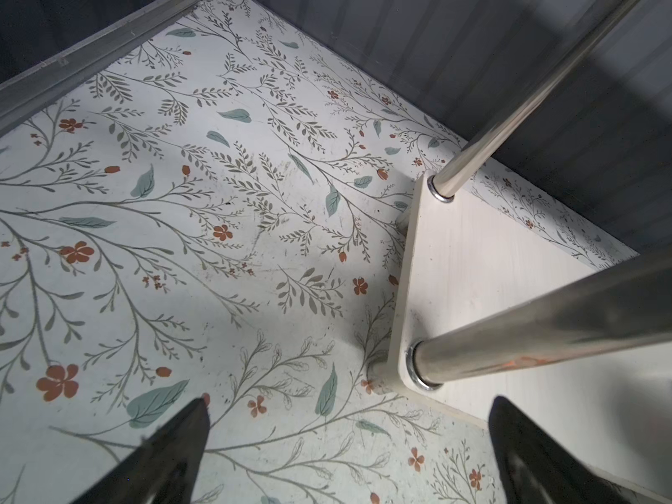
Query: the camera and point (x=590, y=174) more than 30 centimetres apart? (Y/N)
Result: Y
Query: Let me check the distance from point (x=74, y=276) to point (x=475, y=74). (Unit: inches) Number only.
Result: 21.0
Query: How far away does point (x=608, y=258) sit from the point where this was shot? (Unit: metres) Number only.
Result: 0.482
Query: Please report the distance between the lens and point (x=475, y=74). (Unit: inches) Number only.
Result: 17.0
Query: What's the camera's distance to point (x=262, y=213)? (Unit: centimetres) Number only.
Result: 26.2
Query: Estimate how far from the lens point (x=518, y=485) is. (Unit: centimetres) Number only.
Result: 7.8
